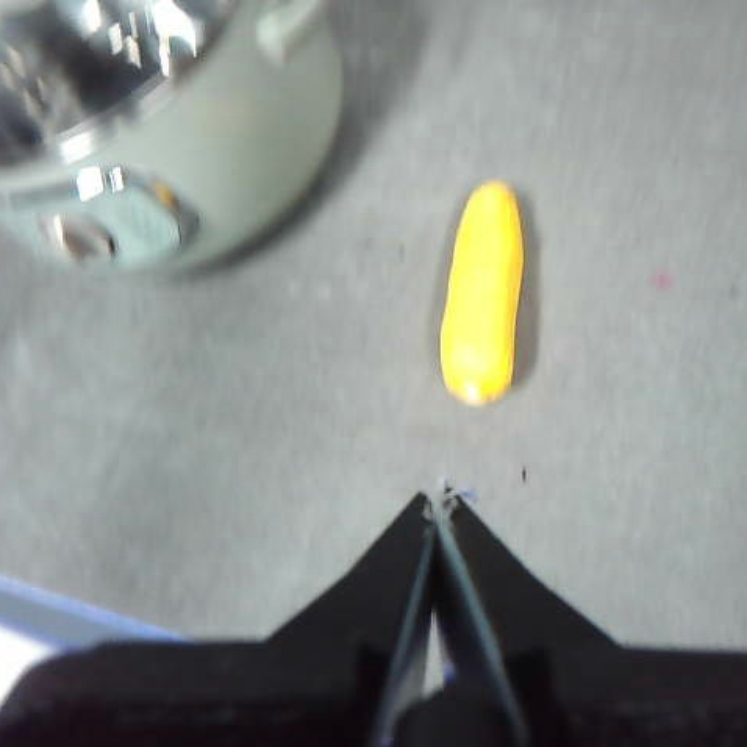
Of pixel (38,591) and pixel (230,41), pixel (230,41) is higher.
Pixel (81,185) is 114 mm above the tabletop.
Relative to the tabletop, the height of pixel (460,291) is 33 mm.
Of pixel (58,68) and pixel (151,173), pixel (58,68) is lower.
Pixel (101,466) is 0 mm above the tabletop.
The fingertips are 236 mm off the tabletop.
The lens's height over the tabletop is 366 mm.
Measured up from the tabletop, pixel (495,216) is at 29 mm.
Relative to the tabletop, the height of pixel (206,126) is 105 mm.
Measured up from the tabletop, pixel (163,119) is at 123 mm.
